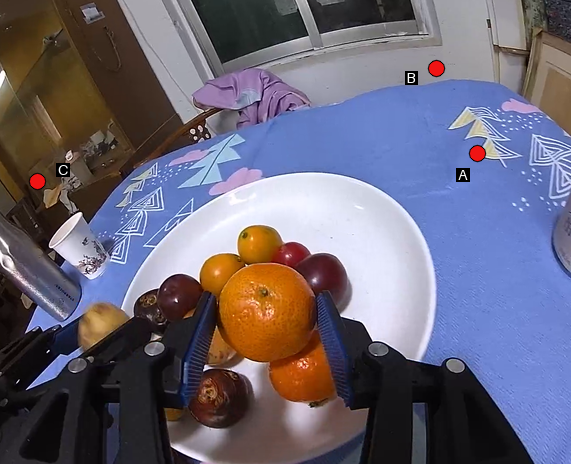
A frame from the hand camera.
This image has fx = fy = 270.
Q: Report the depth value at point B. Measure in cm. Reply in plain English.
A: Roughly 92.4 centimeters.
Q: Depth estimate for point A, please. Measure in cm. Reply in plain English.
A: Approximately 24.5 centimeters.
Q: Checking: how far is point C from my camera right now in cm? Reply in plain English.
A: Looks like 123.6 centimeters.
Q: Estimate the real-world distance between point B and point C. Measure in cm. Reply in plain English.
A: Close to 243.8 centimeters.
